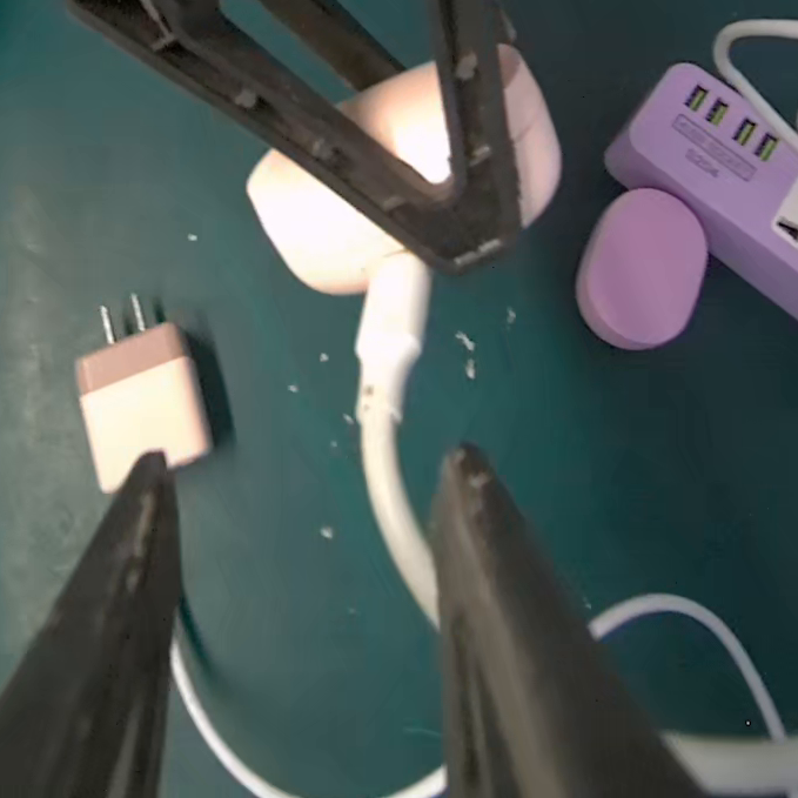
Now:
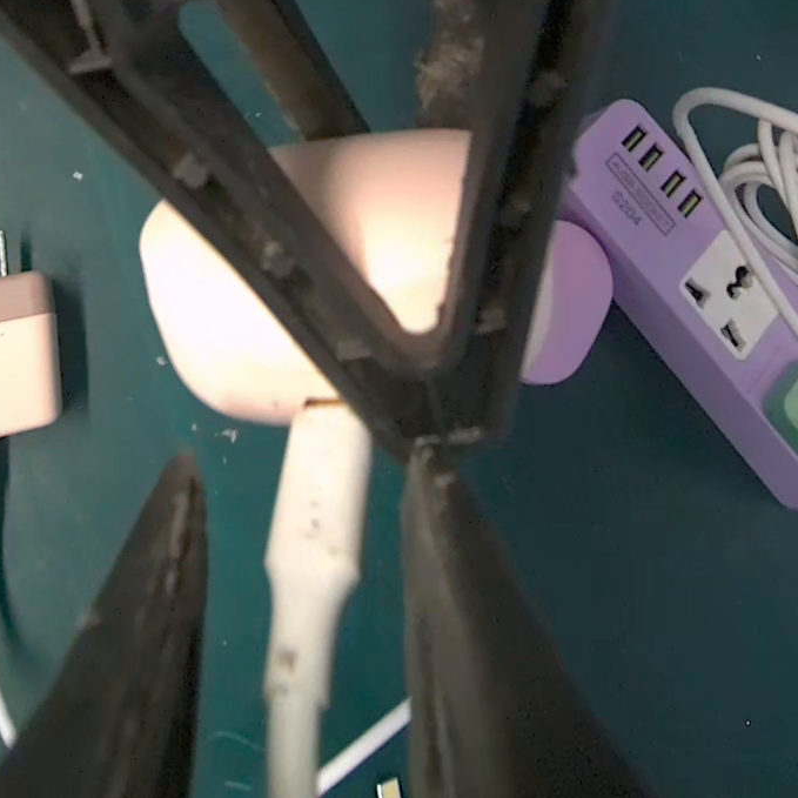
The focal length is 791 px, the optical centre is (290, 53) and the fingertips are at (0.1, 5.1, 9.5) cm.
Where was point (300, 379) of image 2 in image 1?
[371, 246]
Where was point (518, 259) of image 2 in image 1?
[485, 103]
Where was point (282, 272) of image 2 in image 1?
[327, 155]
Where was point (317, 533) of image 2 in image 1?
[391, 323]
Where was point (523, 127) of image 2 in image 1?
[444, 5]
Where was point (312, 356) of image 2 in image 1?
[370, 217]
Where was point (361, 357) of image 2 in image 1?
[399, 204]
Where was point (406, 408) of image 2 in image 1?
[444, 238]
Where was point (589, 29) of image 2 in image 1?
out of view
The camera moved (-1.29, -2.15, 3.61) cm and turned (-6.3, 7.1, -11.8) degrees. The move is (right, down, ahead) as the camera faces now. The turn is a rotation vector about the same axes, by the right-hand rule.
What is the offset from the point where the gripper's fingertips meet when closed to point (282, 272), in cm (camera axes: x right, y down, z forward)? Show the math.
Same point in image 1: (327, 155)
Lens distortion: small
Corrected for the turn = (327, 155) rotated by (6.3, -7.1, 11.8) degrees = (217, 63)
Parallax in y = 63 - 272 = -209 px
Pixels from centre = 63 - 53 = 10 px
Depth = (focal length * move down - pixels from centre * move ahead) / parallax = (791 * (-2.15) - 10 * 3.61) / (-209) = (-1700.65 - 36.1) / (-209) = -1736.75 / (-209) = 8.3 cm
Right of the camera: about -0.1 cm
Down from the camera: about 2.1 cm
Offset = (right, down, depth) - fingertips = (-0.1, 2.1, 8.3) - (0.1, 5.1, 9.5) = (-0.2, -3.0, -1.2) cm
Is that point where the fingertips would close? no
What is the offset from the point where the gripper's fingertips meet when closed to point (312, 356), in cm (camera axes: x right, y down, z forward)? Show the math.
Same point in image 1: (370, 217)
Lens distortion: small
Corrected for the turn = (370, 217) rotated by (6.3, -7.1, 11.8) degrees = (246, 131)
Parallax in y = 131 - 356 = -225 px
Pixels from centre = 131 - 53 = 78 px
Depth = (focal length * move down - pixels from centre * move ahead) / parallax = (791 * (-2.15) - 78 * 3.61) / (-225) = (-1700.65 - 281.58) / (-225) = -1982.23 / (-225) = 8.8 cm
Right of the camera: about 0.2 cm
Down from the camera: about 3.1 cm
Offset = (right, down, depth) - fingertips = (0.2, 3.1, 8.8) - (0.1, 5.1, 9.5) = (0.1, -2.0, -0.7) cm
Is that point where the fingertips would close? no
